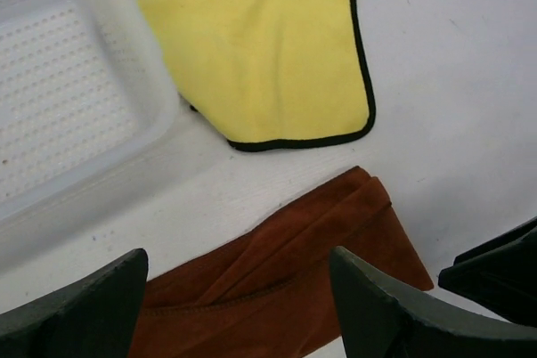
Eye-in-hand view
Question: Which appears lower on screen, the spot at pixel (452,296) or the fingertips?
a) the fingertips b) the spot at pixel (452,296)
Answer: b

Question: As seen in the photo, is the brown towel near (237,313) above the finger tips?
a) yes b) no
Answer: b

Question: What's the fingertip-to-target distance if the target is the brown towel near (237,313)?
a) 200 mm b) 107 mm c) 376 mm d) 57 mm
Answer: a

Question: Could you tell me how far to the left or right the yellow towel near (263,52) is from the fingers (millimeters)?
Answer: Right 16 mm.

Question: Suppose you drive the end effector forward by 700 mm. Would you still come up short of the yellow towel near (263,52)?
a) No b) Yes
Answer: a

